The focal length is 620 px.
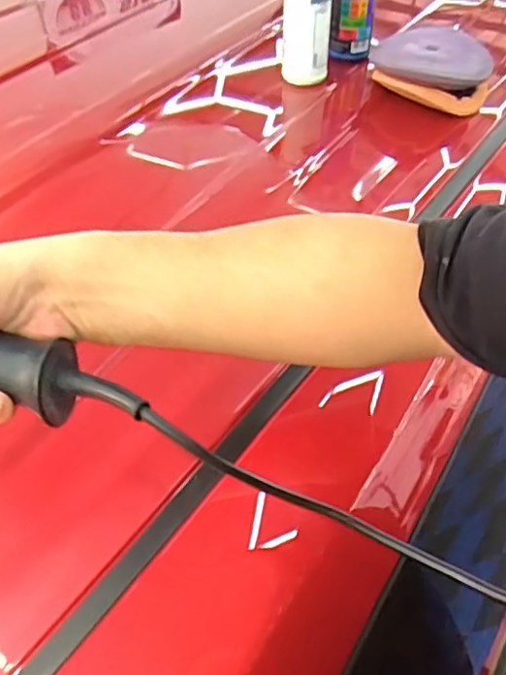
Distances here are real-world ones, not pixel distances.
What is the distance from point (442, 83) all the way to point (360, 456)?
49.5 centimetres

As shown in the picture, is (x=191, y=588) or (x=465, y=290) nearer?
(x=465, y=290)

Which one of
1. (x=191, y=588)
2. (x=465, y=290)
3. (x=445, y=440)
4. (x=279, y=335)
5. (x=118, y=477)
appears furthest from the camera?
(x=191, y=588)

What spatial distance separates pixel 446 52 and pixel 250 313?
2.030ft

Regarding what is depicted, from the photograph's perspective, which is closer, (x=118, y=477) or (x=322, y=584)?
(x=118, y=477)

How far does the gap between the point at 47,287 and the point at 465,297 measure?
23.3cm

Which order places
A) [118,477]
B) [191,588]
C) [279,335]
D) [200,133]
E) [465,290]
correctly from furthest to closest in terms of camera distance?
[200,133] > [191,588] > [118,477] > [279,335] > [465,290]

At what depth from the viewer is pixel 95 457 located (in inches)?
17.63

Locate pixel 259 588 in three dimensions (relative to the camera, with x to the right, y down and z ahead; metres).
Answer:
(0.007, 0.278, 0.675)

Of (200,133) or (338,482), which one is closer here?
(338,482)

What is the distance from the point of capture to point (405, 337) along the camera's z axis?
0.389m

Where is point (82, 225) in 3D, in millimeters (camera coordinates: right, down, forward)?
(-197, -129, 742)

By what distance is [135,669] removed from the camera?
622 mm

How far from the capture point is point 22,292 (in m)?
0.343

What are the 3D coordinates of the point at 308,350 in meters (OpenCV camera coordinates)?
(0.036, 0.009, 0.398)

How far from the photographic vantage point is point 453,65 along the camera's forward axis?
2.657 ft

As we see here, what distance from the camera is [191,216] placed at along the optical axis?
2.524ft

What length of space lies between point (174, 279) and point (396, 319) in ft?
0.443

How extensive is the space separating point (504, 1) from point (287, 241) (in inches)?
72.48

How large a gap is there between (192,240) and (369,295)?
112 mm

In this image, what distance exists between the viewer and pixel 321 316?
38.0 centimetres

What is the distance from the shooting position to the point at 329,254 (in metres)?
0.381

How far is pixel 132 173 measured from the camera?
75.7 centimetres
